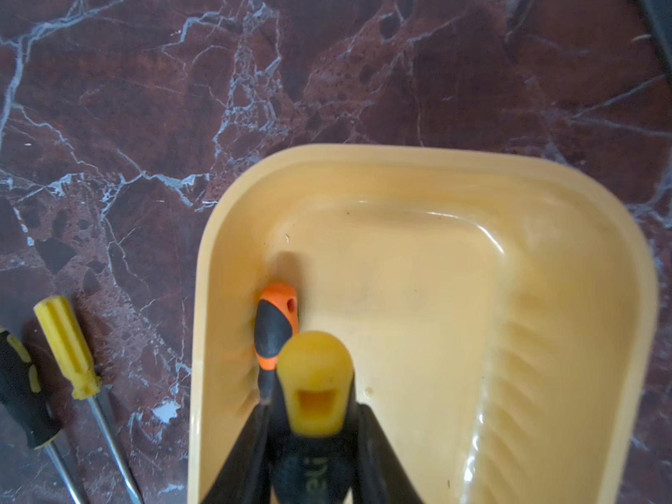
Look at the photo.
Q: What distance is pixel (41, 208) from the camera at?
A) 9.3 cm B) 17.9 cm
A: B) 17.9 cm
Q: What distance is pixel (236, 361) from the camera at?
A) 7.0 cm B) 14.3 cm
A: B) 14.3 cm
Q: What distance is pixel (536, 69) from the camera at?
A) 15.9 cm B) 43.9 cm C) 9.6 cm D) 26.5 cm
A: A) 15.9 cm
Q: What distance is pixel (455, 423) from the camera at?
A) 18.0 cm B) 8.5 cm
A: A) 18.0 cm
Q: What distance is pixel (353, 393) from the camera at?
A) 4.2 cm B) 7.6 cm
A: B) 7.6 cm
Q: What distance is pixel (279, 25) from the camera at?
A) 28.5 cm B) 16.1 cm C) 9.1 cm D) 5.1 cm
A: B) 16.1 cm
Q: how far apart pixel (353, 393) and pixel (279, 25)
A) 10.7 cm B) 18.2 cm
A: B) 18.2 cm
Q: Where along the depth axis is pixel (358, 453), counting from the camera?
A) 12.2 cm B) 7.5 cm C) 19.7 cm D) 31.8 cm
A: B) 7.5 cm
